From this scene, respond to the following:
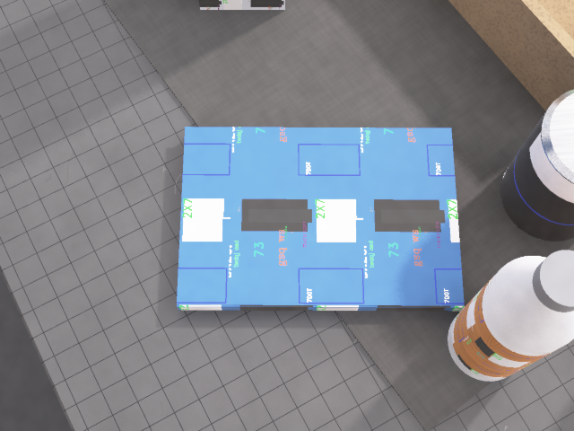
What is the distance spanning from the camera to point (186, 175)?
60.8cm

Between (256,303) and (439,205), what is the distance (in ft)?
0.505

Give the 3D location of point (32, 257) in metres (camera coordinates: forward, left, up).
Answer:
(0.602, 0.188, -0.031)

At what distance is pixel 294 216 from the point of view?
598 millimetres

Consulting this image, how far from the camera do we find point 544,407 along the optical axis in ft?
1.868

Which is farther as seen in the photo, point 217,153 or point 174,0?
point 174,0

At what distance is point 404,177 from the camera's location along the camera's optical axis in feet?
1.999

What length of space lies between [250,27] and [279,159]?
12.6 cm

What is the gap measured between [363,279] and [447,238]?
0.228ft

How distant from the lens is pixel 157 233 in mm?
609

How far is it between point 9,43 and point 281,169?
0.251 meters

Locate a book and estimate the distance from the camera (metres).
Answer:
(318, 220), 0.597 metres

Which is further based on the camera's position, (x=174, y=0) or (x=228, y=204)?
(x=174, y=0)

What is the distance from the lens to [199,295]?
1.896 ft

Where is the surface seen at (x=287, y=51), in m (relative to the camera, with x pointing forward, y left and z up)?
(0.659, 0.000, 0.133)

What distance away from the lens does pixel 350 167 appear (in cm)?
61.2

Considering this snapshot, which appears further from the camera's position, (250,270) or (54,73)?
(54,73)

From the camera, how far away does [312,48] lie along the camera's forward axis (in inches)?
26.00
